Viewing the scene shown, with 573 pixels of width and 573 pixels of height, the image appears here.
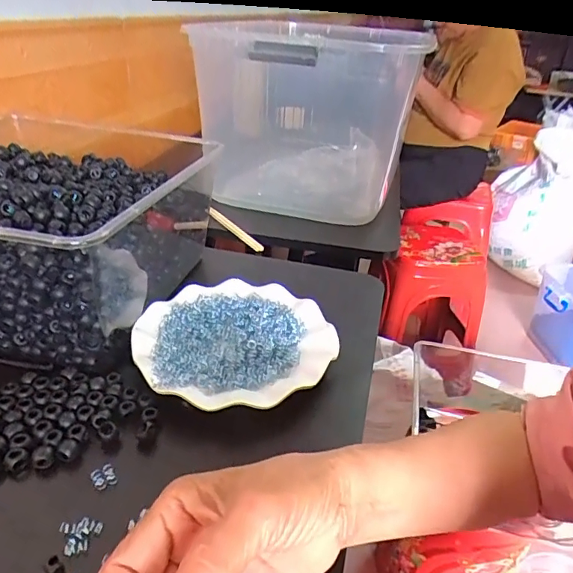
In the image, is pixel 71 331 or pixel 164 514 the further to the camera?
pixel 71 331

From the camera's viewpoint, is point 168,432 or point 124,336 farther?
point 124,336

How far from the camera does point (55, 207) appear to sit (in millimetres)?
418

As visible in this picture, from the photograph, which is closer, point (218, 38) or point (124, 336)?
point (124, 336)

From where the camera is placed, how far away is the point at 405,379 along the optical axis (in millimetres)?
1128

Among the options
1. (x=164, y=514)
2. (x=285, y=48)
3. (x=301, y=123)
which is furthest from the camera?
(x=301, y=123)

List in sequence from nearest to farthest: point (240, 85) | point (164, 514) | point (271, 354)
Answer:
point (164, 514) < point (271, 354) < point (240, 85)

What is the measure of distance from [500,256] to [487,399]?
123.9cm

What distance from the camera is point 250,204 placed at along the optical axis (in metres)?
0.780

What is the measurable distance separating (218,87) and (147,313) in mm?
441

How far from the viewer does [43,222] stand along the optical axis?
0.407 meters

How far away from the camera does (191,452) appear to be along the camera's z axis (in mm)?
384

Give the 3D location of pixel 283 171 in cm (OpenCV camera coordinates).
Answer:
(-0.6, -19.7, 81.4)

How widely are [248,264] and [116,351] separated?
0.247m

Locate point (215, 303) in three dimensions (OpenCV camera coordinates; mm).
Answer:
(-74, 18, 494)

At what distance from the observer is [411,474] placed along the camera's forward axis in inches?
11.05

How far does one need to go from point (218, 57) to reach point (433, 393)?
84.2 cm

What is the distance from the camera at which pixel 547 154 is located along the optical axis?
2001 millimetres

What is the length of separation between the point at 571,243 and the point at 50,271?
7.793ft

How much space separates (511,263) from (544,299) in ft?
1.658

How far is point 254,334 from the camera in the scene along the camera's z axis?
45.6 cm

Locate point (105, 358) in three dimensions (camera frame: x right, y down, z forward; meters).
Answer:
(-0.164, 0.065, 0.429)

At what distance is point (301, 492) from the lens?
8.46 inches
